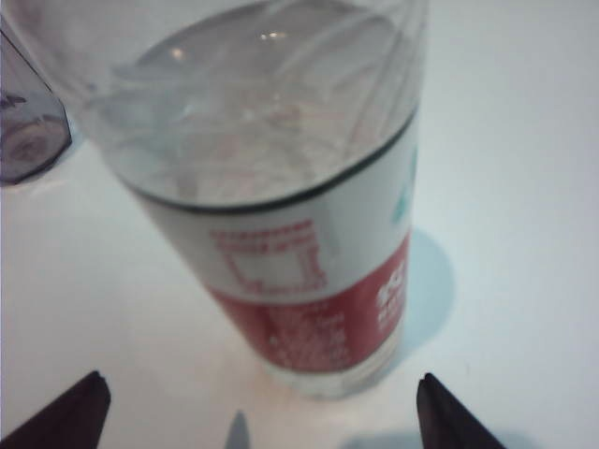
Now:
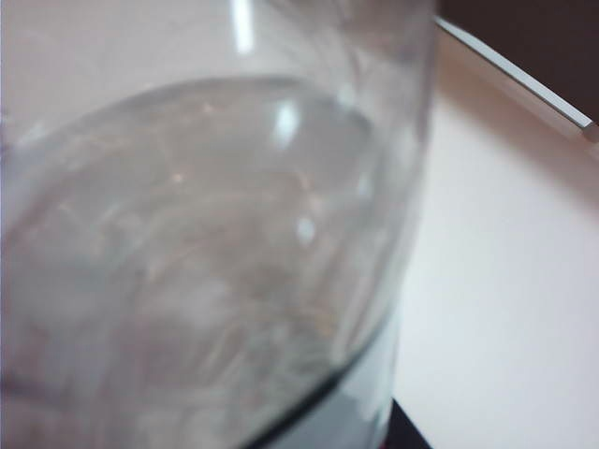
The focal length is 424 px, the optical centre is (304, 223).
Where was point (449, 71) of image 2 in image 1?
out of view
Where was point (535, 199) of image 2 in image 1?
out of view
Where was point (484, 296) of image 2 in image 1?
out of view
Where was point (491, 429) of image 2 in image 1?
out of view
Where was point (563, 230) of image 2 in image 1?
out of view
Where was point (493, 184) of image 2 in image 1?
out of view
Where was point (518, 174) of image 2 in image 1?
out of view
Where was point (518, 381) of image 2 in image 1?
out of view
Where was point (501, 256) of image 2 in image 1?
out of view
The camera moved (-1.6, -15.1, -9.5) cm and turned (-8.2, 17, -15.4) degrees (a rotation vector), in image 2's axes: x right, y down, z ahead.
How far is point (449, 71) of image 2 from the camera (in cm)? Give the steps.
In image 1: out of view, so can't triangulate
Depth ≈ 50.2 cm
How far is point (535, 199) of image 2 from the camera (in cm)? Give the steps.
In image 1: out of view, so can't triangulate
Depth ≈ 44.3 cm
